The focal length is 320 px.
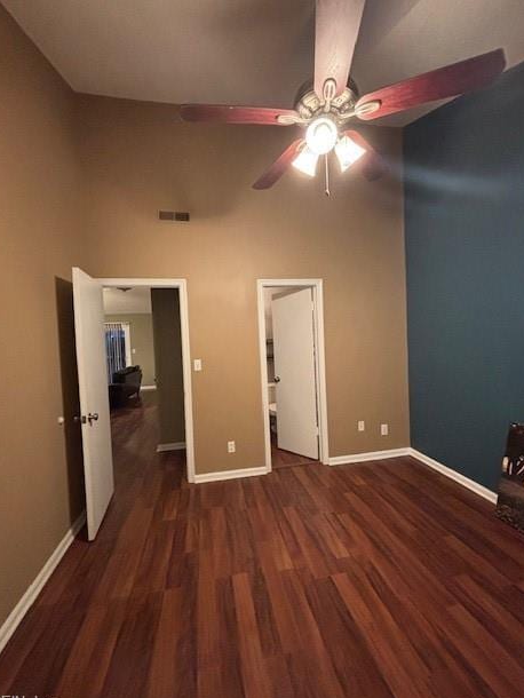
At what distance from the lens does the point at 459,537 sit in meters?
2.19

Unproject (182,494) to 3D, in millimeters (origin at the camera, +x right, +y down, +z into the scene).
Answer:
(-743, 1366, 2973)

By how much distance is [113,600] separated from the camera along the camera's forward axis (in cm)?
180

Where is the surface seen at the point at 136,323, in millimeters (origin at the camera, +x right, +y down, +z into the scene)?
(-3866, -799, 9769)

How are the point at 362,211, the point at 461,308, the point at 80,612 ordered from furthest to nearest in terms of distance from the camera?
the point at 362,211, the point at 461,308, the point at 80,612

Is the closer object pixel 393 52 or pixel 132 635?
pixel 132 635

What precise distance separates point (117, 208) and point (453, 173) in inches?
120

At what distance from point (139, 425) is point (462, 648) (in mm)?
5196

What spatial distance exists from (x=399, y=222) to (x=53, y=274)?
3328mm

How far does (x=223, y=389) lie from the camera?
10.5ft

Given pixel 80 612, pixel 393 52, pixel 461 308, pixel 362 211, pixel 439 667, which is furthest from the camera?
pixel 362 211

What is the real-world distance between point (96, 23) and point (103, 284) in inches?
70.2

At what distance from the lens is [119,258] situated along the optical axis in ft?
9.67

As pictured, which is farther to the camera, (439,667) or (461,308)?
(461,308)

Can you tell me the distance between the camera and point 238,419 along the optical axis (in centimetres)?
324

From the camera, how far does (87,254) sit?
2.89 meters

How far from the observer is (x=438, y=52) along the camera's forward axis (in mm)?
2233

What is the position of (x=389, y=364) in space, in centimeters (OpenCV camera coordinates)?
(142, 17, 351)

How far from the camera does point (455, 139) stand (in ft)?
8.93

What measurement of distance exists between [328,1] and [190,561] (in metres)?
2.89

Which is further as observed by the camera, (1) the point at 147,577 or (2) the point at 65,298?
(2) the point at 65,298

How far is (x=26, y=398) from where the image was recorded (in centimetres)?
187

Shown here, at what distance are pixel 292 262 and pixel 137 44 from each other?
201 cm
